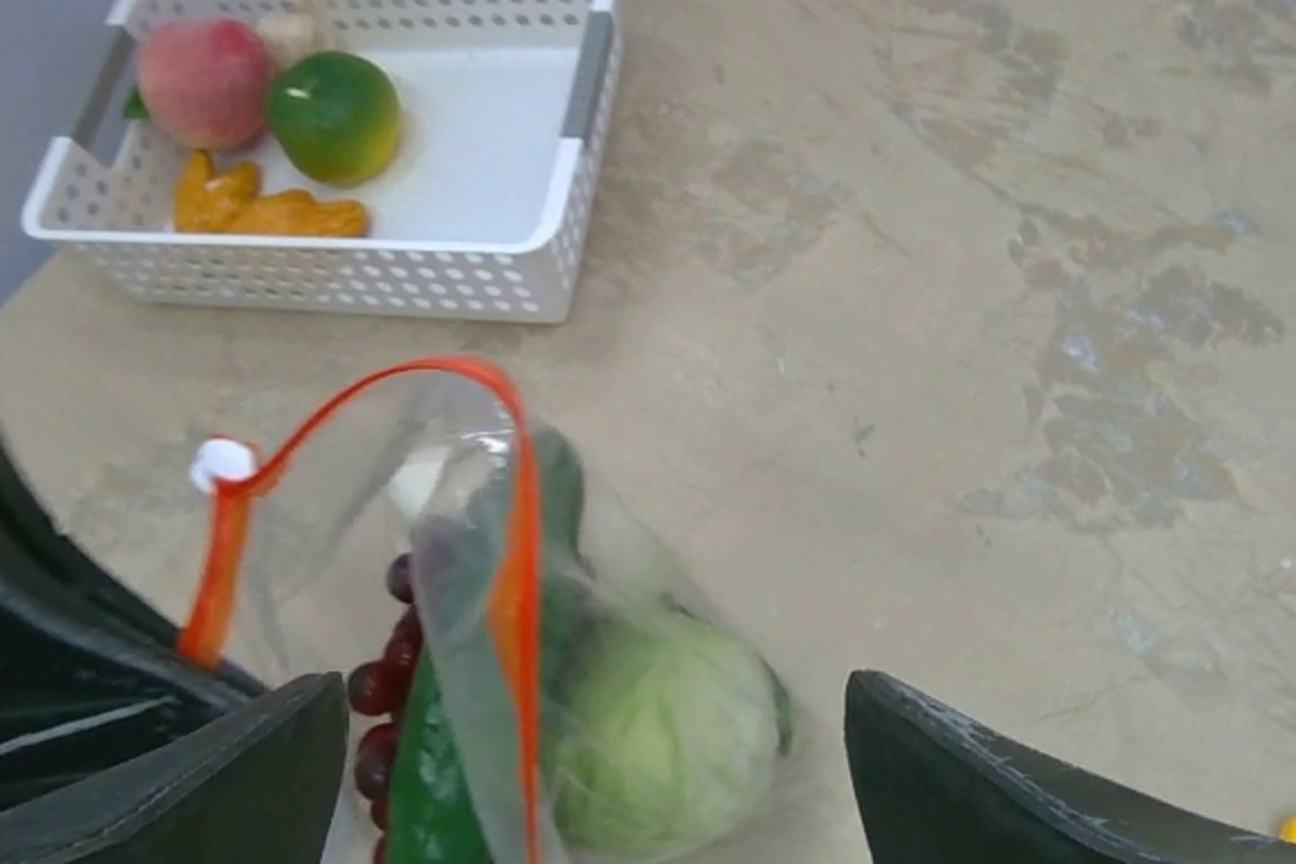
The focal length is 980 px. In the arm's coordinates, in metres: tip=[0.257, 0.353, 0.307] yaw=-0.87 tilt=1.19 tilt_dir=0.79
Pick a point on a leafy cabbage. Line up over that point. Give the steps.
Leafy cabbage: at (656, 733)
Spot straight below the gripper: (715, 821)
Error right in the picture ≈ -0.016 m
Error up in the picture ≈ 0.027 m
Picture right, in the arm's axes = (cos(yaw), sin(yaw)) = (cos(-0.87), sin(-0.87)) = (0.645, -0.764)
Picture up, in the arm's axes = (-sin(yaw), cos(yaw)) = (0.764, 0.645)
Move = error right × picture right + error up × picture up = -0.016 × (0.645, -0.764) + 0.027 × (0.764, 0.645) = (0.010, 0.030) m
Target = tip + move = (0.257, 0.353) + (0.010, 0.030) = (0.267, 0.383) m
Length of the move = √(0.010² + 0.030²) = 0.032 m
Lined up to begin with (within 0.02 m)? 0.032 ≥ 0.02, so no
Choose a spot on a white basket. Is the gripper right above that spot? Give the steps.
White basket: at (531, 285)
Spot straight below the gripper: (715, 821)
Error right in the picture ≈ -0.077 m
Error up in the picture ≈ 0.250 m
Picture right, in the arm's axes = (cos(yaw), sin(yaw)) = (cos(-0.87), sin(-0.87)) = (0.645, -0.764)
Picture up, in the arm's axes = (-sin(yaw), cos(yaw)) = (0.764, 0.645)
Move = error right × picture right + error up × picture up = -0.077 × (0.645, -0.764) + 0.250 × (0.764, 0.645) = (0.141, 0.220) m
Target = tip + move = (0.257, 0.353) + (0.141, 0.220) = (0.398, 0.573) m
Length of the move = √(0.141² + 0.220²) = 0.261 m
Lined up (within 0.02 m)? 0.261 ≥ 0.02, so no
